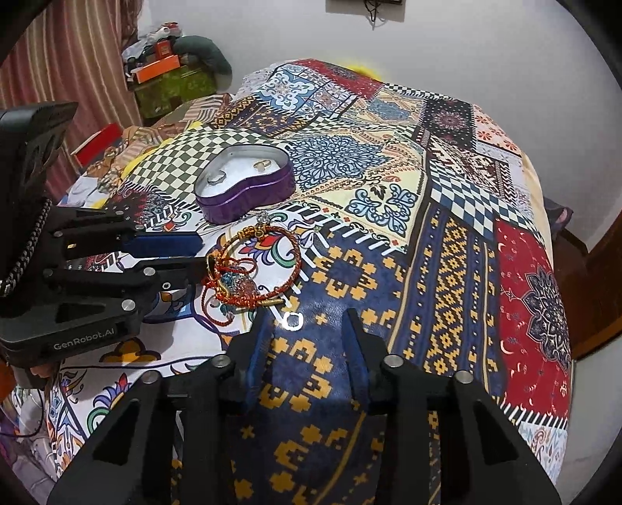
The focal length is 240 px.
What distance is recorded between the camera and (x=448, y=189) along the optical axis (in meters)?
0.20

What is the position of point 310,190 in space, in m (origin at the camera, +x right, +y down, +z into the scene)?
(0.007, -0.064, 0.230)

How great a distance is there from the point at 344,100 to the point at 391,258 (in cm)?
50.6

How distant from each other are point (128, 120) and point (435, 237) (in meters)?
1.97

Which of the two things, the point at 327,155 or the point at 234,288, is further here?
the point at 327,155

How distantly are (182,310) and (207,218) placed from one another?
0.401 ft

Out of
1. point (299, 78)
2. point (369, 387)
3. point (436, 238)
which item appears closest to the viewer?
point (369, 387)

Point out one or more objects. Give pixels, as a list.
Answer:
- small silver ring [292, 321]

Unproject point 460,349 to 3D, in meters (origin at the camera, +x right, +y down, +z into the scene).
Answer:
(0.097, 0.058, 0.117)

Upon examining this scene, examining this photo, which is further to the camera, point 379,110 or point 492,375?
point 379,110

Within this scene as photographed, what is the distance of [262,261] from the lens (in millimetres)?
153

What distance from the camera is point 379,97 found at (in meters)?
0.53

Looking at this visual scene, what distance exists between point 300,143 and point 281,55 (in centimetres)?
134.2

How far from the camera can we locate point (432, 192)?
19.7cm

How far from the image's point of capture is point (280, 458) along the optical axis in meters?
0.07

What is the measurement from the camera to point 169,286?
0.403 feet

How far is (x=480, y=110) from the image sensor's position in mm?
445

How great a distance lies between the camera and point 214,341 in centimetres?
11.6
